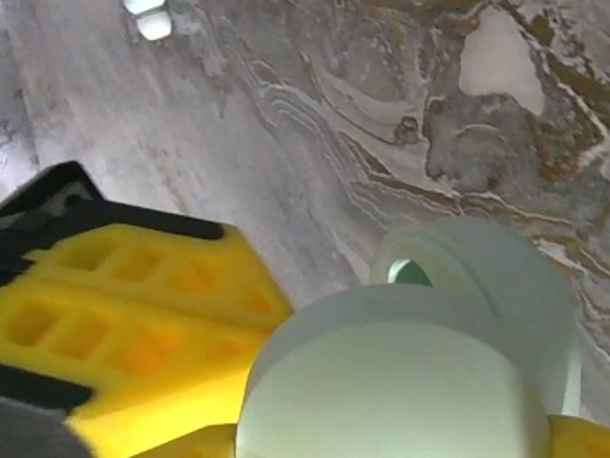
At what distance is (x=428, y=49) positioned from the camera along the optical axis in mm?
137

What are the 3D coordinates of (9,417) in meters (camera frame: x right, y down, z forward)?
(-0.047, 0.030, 0.116)

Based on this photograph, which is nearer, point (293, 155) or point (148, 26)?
point (293, 155)

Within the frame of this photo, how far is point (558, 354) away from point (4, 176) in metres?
0.64

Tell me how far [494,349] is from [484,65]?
0.223ft

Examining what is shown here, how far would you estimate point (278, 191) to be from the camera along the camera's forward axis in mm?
219

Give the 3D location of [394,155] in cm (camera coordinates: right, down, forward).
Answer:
(2.1, -1.7, 15.8)

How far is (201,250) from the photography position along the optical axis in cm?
13.9

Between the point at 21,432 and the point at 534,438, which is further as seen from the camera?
the point at 21,432

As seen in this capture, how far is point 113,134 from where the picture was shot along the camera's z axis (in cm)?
37.2

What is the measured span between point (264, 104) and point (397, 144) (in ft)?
0.22

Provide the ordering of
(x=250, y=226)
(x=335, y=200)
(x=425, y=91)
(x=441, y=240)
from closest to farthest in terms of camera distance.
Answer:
(x=441, y=240), (x=425, y=91), (x=335, y=200), (x=250, y=226)

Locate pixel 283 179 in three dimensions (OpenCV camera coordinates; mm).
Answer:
(-6, -15, 213)

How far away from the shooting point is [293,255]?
8.75 inches

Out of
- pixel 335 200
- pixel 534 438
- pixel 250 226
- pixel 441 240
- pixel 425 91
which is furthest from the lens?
pixel 250 226

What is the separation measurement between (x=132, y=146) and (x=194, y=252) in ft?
0.74

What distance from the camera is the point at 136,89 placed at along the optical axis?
1.037 feet

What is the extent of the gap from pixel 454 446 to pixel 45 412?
0.07 meters

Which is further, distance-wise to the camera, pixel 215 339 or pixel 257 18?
pixel 257 18

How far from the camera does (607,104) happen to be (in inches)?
4.08

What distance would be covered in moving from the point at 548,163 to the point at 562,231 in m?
0.01

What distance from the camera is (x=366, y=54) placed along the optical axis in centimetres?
15.6

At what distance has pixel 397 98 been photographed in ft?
0.49
